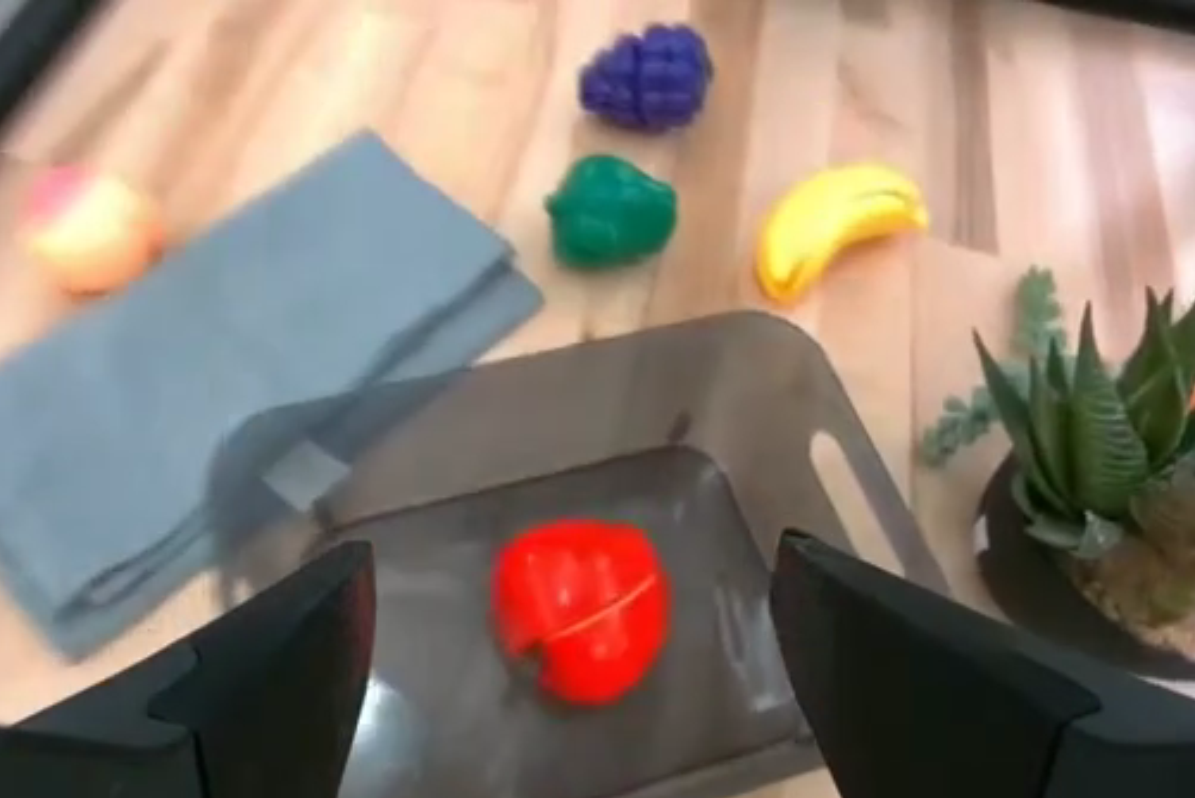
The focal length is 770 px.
**Question:** Looking at the red round toy fruit at pixel (582, 594), how wide is it in cm? Round it.
**Answer:** about 5cm

**Question:** camera to the red round toy fruit at pixel (582, 594) distance pls
Measure in cm. Round it.
**Answer:** about 24cm

